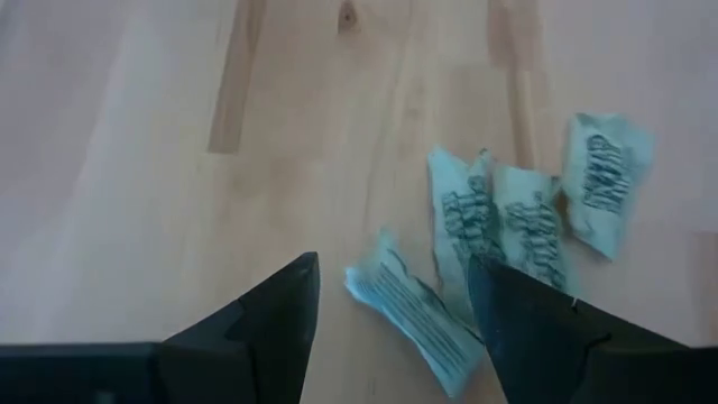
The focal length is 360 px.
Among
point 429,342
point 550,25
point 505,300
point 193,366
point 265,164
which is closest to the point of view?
point 193,366

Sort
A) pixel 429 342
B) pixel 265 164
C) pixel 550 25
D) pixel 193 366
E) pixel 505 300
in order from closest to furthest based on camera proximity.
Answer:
pixel 193 366 → pixel 505 300 → pixel 429 342 → pixel 265 164 → pixel 550 25

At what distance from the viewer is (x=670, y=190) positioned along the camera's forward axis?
0.442ft

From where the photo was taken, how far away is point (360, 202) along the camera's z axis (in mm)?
130

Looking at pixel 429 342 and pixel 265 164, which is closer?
pixel 429 342

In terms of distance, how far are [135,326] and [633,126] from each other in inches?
7.67

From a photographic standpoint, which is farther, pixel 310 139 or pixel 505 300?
pixel 310 139

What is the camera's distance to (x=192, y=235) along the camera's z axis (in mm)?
125

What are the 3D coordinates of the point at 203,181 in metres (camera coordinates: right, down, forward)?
(-0.057, -0.009, 0.130)

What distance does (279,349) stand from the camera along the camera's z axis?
70 millimetres

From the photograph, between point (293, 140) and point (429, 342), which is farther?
point (293, 140)

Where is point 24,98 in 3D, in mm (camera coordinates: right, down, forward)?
(-130, -41, 138)

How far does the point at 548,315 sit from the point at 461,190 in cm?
6.4

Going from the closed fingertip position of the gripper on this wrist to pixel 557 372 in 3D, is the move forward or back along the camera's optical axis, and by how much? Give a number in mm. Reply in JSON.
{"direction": "back", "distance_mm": 43}

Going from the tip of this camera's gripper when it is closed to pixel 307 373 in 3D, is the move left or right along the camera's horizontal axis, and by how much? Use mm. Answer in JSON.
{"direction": "left", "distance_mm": 27}

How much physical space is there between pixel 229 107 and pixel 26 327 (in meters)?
0.098

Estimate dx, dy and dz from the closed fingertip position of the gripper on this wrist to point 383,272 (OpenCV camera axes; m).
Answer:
(-0.003, 0.003, 0.012)

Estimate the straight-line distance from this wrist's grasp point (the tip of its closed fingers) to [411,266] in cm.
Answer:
1.6

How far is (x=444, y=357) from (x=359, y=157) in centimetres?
7.3

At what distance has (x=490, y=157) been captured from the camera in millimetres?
136

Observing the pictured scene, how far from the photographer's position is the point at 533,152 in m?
0.138

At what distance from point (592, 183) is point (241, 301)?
125 millimetres

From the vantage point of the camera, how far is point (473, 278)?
10.3cm

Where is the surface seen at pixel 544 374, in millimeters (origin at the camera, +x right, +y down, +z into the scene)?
(35, 33, 70)

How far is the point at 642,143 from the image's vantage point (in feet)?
0.458

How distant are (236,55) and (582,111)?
141mm

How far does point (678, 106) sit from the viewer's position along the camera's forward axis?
0.146 metres
